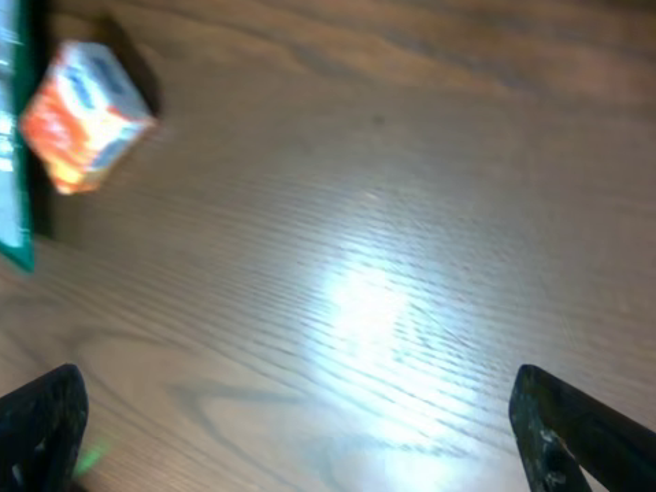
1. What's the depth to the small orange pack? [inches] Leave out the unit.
9.2
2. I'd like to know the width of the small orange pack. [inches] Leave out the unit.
2.8
